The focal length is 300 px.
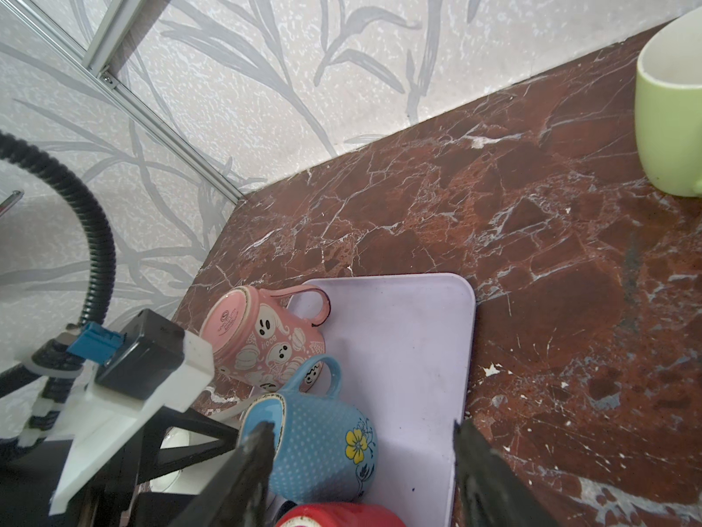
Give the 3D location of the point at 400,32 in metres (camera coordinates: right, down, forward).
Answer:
(0.078, -0.334, 0.458)

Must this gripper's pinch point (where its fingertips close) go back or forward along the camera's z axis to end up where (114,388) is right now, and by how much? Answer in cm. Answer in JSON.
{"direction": "forward", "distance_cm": 5.5}

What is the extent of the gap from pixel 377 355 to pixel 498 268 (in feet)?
0.495

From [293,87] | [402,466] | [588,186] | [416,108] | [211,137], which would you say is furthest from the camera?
[211,137]

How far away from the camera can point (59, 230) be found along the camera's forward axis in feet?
2.068

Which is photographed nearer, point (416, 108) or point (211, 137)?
point (416, 108)

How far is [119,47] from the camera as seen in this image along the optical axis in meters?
0.621

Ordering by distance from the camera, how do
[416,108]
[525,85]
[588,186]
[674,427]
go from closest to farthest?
[674,427], [588,186], [525,85], [416,108]

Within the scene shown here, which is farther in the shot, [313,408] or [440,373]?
[440,373]

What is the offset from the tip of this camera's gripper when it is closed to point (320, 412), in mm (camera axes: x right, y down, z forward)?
(-25, 61, 144)

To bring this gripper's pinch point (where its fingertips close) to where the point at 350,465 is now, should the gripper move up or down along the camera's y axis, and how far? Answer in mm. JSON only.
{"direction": "down", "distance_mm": 100}

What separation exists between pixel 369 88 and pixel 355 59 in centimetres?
4.9

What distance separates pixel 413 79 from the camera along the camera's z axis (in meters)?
0.506

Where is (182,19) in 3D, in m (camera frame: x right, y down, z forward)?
(-0.301, -0.409, 0.544)

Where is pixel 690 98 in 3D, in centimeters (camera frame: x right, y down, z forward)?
(20.7, -9.4, 17.5)

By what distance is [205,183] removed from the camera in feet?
2.857

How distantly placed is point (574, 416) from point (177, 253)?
868 millimetres

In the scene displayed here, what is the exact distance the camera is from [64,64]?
0.653 meters

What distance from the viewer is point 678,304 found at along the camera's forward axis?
20.2cm

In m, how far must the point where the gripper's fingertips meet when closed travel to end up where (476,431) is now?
0.036

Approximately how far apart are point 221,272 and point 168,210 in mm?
267

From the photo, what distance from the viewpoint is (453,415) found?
0.809ft

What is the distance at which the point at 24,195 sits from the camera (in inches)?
23.43

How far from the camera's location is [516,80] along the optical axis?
0.452 metres

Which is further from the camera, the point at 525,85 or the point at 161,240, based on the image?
the point at 161,240

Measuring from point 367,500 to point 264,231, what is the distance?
0.522 m

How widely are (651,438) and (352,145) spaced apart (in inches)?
24.23
